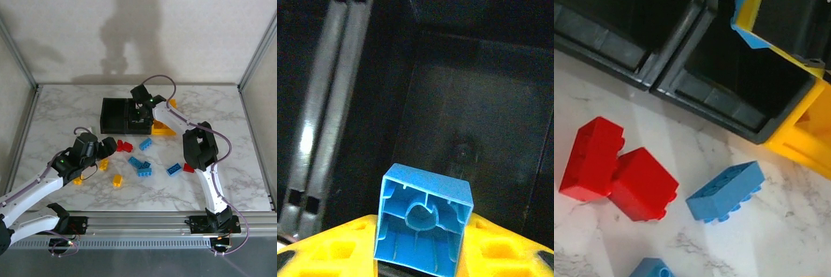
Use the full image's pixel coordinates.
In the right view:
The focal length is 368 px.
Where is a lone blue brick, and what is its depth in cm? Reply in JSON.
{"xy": [723, 192], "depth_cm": 28.1}
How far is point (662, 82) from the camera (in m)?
0.255
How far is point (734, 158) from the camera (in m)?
0.339
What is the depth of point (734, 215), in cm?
32.8
